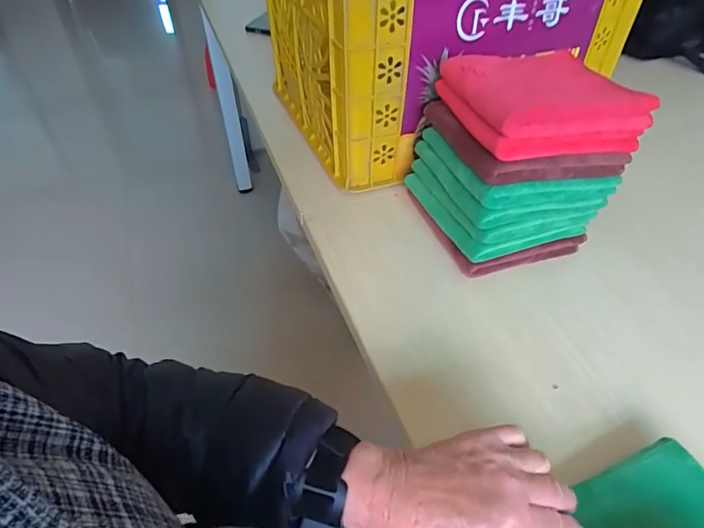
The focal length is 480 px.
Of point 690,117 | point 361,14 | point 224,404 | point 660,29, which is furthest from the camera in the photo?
point 660,29

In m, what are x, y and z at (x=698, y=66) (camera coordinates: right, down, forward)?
(0.894, -0.510, 1.177)

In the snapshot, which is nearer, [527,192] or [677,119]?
[527,192]

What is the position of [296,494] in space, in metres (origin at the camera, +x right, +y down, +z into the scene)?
(-0.036, 0.150, 0.313)

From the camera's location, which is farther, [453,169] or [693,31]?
[693,31]

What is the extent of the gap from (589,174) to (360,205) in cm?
31.4

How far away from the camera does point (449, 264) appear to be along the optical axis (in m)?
0.615

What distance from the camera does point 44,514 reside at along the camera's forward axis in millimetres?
166

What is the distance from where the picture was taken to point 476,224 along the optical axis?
505 millimetres

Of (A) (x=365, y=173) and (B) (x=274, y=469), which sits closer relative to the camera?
(B) (x=274, y=469)

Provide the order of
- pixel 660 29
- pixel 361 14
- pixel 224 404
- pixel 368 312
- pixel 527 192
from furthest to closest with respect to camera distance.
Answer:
1. pixel 660 29
2. pixel 368 312
3. pixel 361 14
4. pixel 527 192
5. pixel 224 404

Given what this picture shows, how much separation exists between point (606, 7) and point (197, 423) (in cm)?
76.0

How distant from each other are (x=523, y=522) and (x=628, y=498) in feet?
0.429

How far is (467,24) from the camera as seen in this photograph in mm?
600

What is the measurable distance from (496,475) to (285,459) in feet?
0.437

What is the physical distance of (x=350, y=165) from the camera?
692 mm

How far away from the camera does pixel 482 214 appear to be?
1.645 feet

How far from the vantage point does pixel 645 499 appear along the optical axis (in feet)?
1.163

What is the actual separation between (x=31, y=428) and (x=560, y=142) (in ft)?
1.539

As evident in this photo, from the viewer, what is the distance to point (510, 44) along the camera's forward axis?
25.73 inches

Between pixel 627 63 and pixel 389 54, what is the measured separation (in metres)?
0.870

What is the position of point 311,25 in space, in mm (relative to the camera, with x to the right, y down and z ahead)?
(-54, -322, 648)

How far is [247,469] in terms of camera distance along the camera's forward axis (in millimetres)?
297
